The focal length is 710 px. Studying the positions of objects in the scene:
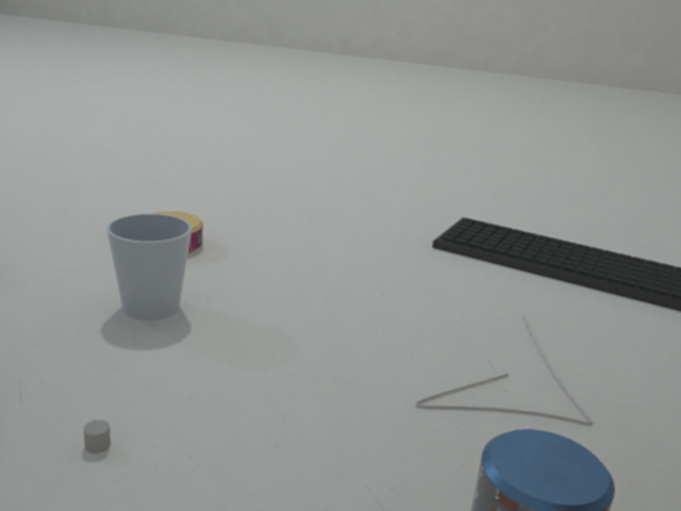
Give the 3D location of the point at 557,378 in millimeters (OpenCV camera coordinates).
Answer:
(215, 122, 707)

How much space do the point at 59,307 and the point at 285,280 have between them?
0.869ft

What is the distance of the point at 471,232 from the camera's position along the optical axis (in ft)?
3.436

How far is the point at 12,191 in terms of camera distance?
1.100 m

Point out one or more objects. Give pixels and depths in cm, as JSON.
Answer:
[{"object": "cap", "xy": [97, 437], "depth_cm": 54.0}, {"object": "cup", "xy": [149, 263], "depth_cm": 71.5}, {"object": "keyboard", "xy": [612, 273], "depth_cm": 94.4}]

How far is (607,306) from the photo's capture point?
0.886 metres

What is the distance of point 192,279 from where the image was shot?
85.4 centimetres

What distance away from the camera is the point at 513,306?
86.2 centimetres

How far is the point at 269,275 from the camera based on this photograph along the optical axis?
0.886 m

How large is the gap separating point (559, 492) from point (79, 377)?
43.8 centimetres

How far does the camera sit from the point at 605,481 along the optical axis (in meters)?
0.397

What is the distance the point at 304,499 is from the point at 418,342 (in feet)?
0.906

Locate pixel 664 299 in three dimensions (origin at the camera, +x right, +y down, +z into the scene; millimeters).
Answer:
(404, 55, 892)

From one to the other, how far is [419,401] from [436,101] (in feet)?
5.567

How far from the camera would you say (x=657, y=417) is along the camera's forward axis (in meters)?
0.662
